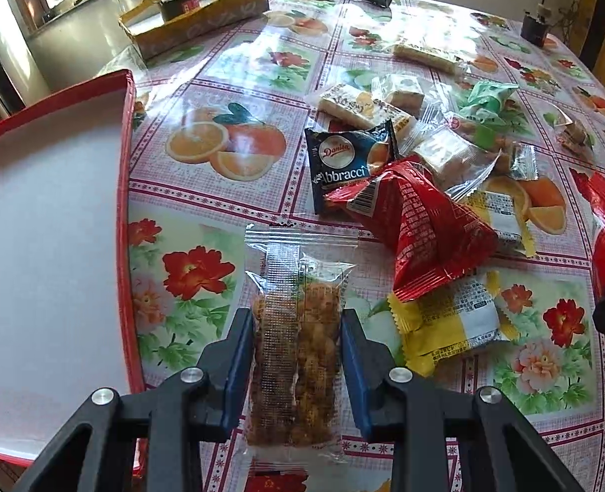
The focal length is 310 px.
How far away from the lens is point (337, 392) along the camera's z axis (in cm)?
10.5

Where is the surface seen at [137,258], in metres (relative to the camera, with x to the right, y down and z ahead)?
(-0.100, 0.008, 0.166)

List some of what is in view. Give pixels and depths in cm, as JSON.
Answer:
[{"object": "dark Abbracci packet", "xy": [350, 165], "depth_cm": 19.2}, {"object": "yellow box", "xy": [200, 15], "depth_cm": 27.0}, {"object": "red-rimmed white tray", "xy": [36, 249], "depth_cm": 15.4}]

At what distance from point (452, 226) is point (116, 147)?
231 millimetres

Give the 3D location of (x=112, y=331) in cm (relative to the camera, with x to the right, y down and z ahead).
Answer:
(-10.2, 4.7, 13.8)

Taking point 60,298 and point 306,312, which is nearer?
point 306,312

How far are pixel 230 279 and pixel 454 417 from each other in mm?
136

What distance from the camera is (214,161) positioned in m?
0.203

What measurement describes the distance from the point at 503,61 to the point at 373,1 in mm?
269

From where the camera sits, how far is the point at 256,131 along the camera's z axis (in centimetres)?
22.5

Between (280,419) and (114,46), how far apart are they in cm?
179.2

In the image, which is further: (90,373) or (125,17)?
(125,17)

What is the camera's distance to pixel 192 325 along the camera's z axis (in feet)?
0.514

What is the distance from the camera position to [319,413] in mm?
101

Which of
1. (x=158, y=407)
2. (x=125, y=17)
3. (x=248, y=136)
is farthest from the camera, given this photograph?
(x=125, y=17)

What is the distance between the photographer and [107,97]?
0.679 feet

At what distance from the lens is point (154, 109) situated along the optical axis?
0.721 ft

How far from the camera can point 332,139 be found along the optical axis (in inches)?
7.71
